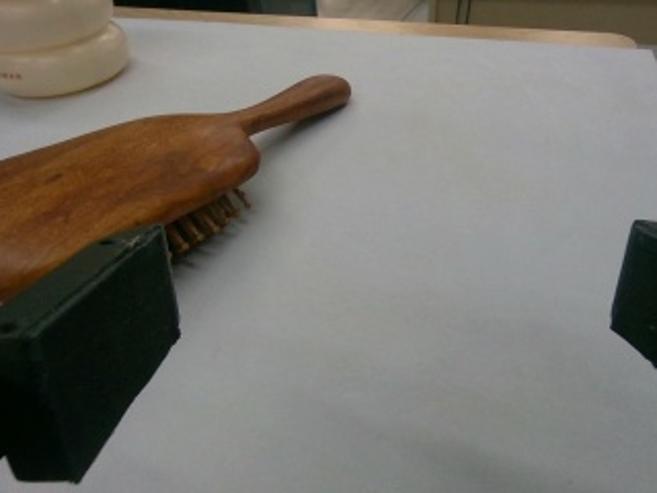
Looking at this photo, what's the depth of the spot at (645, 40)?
Along the camera's viewing axis, the spot at (645, 40) is 120.0 cm out.

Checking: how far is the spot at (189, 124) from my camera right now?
The spot at (189, 124) has a depth from the camera of 21.6 cm.

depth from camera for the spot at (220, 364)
Along the camera's viewing axis, the spot at (220, 364) is 15.7 cm out.

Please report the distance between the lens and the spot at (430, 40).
The spot at (430, 40) lies at roughly 37.1 cm from the camera.

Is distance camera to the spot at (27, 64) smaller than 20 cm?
No

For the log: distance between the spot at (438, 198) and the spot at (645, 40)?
Taking depth into account, the spot at (438, 198) and the spot at (645, 40) are 142.5 cm apart.

